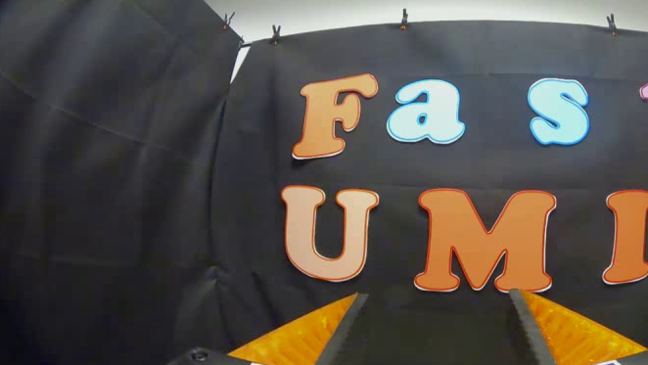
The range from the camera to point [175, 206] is 35.6 inches.
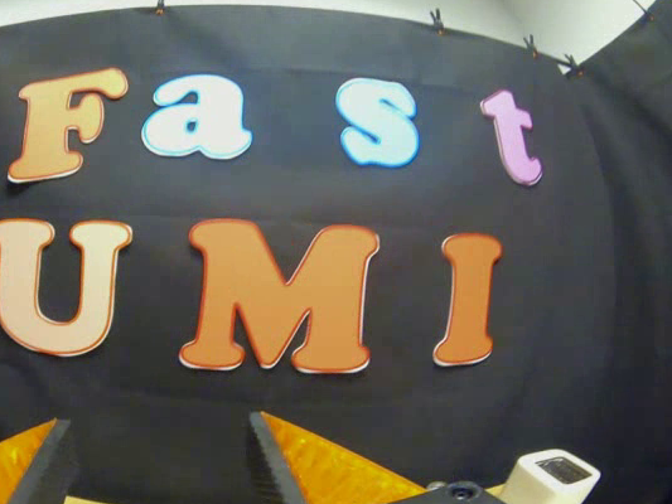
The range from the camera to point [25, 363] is 22.1 inches.
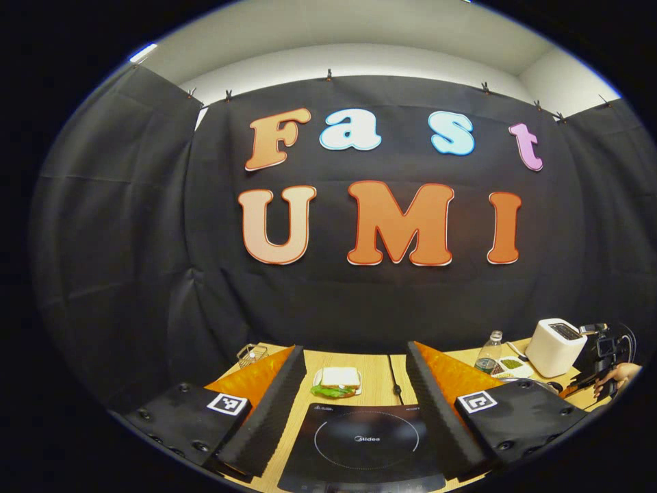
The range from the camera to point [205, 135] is 31.4 inches.
